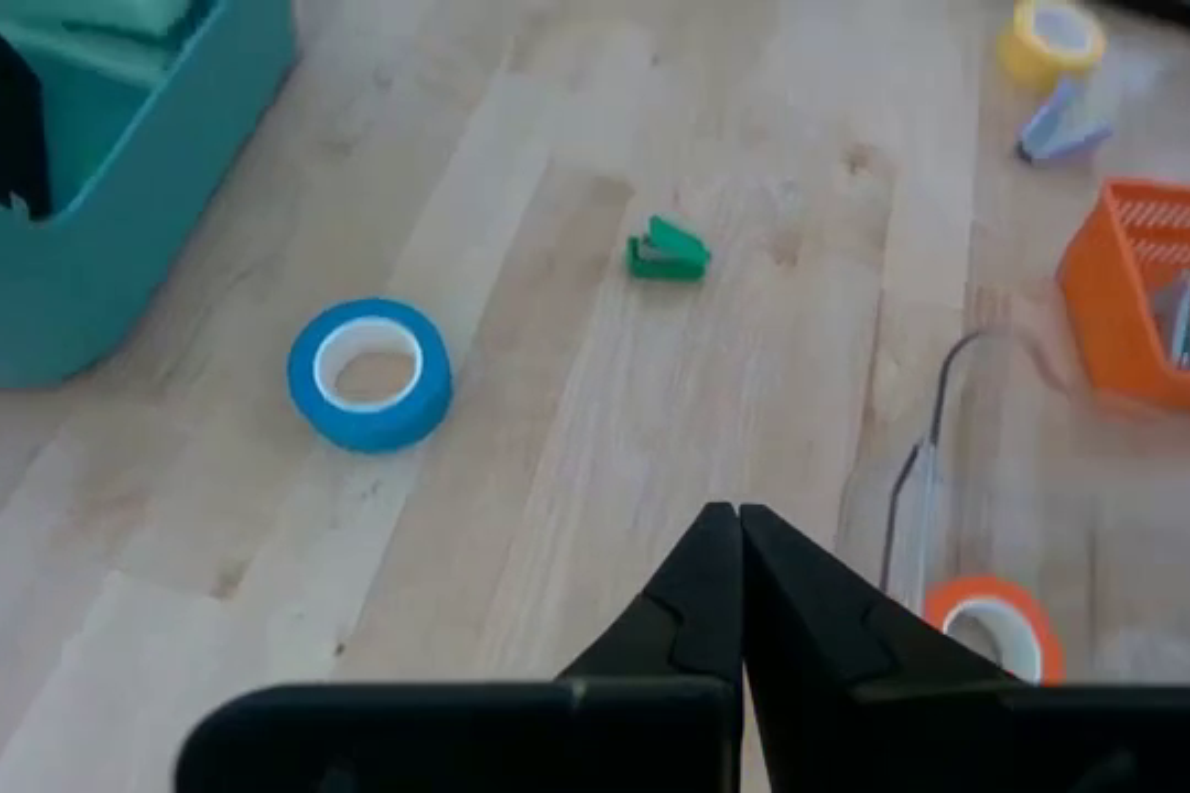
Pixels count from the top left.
The blue tape roll @ [364, 327] measures 62 millimetres across.
The blue tape roll @ [364, 327] and the yellow tape roll @ [1054, 40] differ in depth, and the closer of them is the blue tape roll.
In the real scene, the yellow tape roll @ [1054, 40] and the blue tape roll @ [364, 327] are separated by 449 millimetres, point to point.
